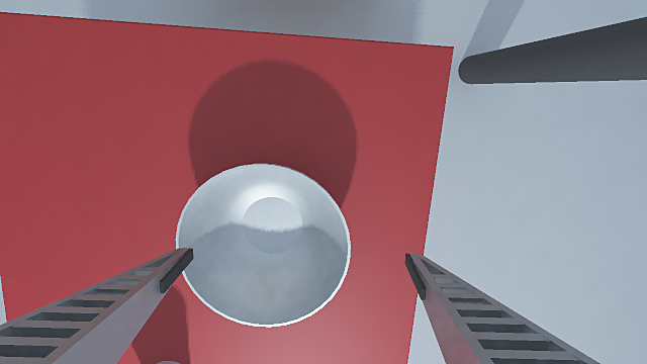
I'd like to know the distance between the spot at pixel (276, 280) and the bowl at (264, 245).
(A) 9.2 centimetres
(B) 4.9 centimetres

B

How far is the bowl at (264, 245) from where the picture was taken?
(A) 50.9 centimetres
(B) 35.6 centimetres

A

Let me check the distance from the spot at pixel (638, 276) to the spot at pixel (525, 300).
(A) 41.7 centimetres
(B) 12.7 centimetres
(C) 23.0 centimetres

A

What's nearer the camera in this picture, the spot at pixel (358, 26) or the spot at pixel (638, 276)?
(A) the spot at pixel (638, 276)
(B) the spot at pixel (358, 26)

B

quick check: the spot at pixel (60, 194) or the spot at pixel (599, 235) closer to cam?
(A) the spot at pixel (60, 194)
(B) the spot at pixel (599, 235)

A

